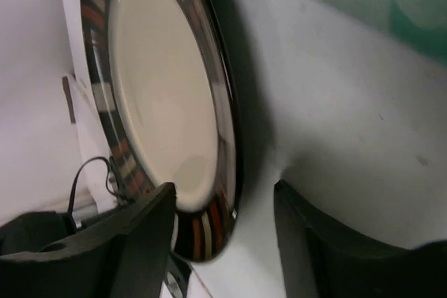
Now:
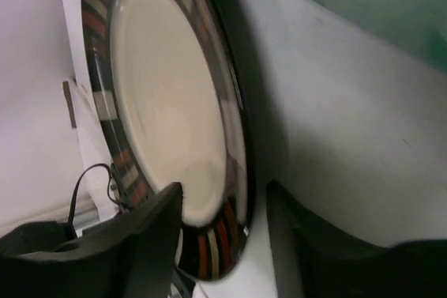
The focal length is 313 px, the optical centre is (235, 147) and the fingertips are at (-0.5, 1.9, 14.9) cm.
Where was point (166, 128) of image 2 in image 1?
[162, 118]
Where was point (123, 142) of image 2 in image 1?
[121, 133]
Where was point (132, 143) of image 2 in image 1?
[130, 134]
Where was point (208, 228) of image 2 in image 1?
[201, 212]
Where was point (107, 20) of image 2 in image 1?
[105, 12]
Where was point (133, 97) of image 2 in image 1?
[130, 89]
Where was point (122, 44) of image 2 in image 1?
[119, 36]
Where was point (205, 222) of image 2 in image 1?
[199, 207]
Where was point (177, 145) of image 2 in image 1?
[173, 133]
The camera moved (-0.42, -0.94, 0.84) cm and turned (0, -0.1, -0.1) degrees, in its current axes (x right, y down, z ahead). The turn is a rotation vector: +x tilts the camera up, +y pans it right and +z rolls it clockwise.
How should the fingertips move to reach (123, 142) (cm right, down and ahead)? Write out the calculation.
In image 1: (121, 133)
Lens distortion: small
With the camera's turn undone = (121, 133) rotated by (0, 0.1, 0.1) degrees = (122, 133)
Disparity in y = 133 - 142 = -9 px, too small to triangulate
Depth ≈ 27.8 cm
Right of the camera = (x - centre x) * depth / focal length = (123 - 235) * 27.8 / 313 = -9.9 cm
Down from the camera = (y - centre y) * depth / focal length = (142 - 147) * 27.8 / 313 = -0.4 cm
From the fingertips = (right, down, depth) - fingertips = (-9.9, -0.4, 27.8) - (-0.5, 1.9, 14.9) = (-9.4, -2.3, 12.9) cm
If I closed now, would that point be between the fingertips? no
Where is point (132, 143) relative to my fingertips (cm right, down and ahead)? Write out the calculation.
In image 1: (130, 134)
Lens distortion: small
With the camera's turn undone = (130, 134) rotated by (0, 0.1, 0.1) degrees = (131, 134)
Disparity in y = 134 - 143 = -9 px, too small to triangulate
Depth ≈ 27.1 cm
Right of the camera = (x - centre x) * depth / focal length = (132 - 235) * 27.1 / 313 = -8.9 cm
Down from the camera = (y - centre y) * depth / focal length = (143 - 147) * 27.1 / 313 = -0.3 cm
From the fingertips = (right, down, depth) - fingertips = (-8.9, -0.3, 27.1) - (-0.5, 1.9, 14.9) = (-8.4, -2.2, 12.2) cm
If I closed now, would that point be between the fingertips? no
